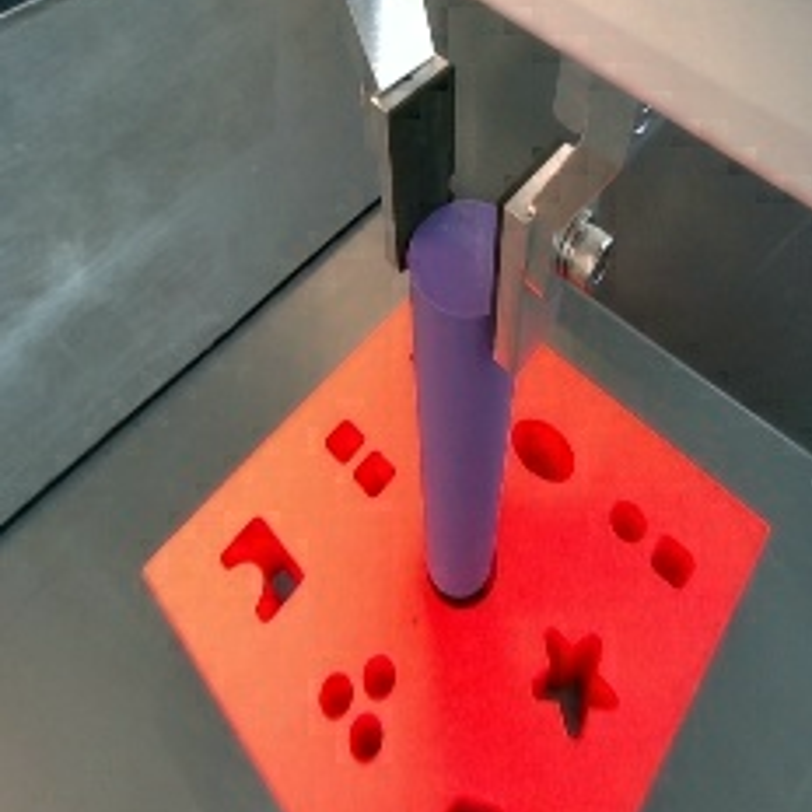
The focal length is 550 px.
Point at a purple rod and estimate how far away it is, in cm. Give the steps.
Position in the image: (463, 390)
Endpoints: (417, 401), (508, 396)
Span in the image = √((508 - 417)² + (401 - 396)²) = 91 px
Real span ≈ 2.8 cm
Distance from the camera = focal length × real span / span in the image = 550 × 2.8 / 91 = 16.9 cm
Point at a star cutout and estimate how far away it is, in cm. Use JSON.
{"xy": [572, 677], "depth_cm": 26.8}
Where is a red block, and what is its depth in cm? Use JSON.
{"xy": [376, 708], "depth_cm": 24.0}
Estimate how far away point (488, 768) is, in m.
0.227
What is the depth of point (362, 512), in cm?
28.7
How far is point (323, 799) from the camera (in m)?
0.224
